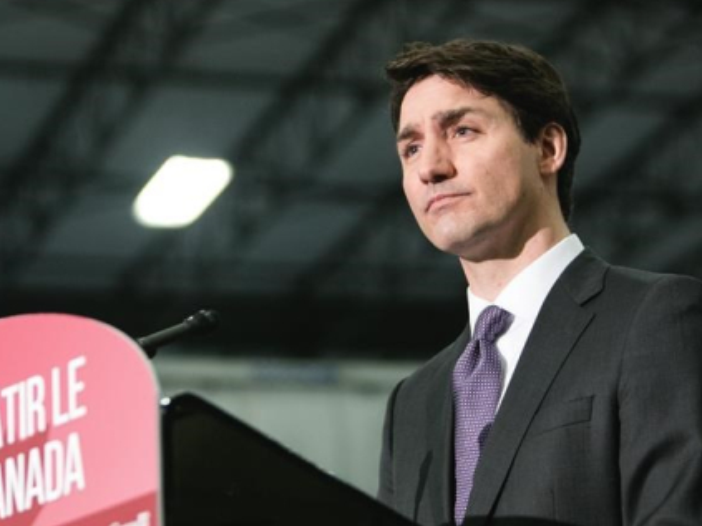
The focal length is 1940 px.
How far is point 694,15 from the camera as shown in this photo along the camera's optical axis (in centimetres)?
1641

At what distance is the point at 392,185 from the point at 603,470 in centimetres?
1684

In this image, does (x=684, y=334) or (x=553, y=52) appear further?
(x=553, y=52)

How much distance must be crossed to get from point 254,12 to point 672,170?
220 inches

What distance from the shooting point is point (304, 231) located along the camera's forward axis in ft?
64.3

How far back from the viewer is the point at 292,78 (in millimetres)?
16713

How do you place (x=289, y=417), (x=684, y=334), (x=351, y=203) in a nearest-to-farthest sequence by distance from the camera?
1. (x=684, y=334)
2. (x=289, y=417)
3. (x=351, y=203)

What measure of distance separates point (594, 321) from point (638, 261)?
62.8ft

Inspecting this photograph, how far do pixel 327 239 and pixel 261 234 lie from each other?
795 mm

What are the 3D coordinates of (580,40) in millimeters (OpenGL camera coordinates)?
(1977, 1922, -16910)

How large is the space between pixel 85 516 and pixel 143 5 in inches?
549

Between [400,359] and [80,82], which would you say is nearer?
[80,82]

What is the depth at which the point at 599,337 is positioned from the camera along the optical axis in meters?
2.28

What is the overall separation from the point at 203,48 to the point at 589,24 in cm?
337

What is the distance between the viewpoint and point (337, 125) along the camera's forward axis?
17.5 meters

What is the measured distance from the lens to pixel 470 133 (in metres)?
2.41

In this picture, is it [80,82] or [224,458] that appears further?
[80,82]

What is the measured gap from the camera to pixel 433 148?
2.39m

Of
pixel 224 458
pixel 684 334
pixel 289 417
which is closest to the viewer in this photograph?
pixel 224 458

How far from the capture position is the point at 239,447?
168 centimetres

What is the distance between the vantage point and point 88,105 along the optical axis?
54.2ft

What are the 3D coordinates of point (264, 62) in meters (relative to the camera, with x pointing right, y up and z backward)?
(-0.73, 1.69, -16.33)

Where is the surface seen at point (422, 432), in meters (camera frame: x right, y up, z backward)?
(0.09, -0.22, -2.49)
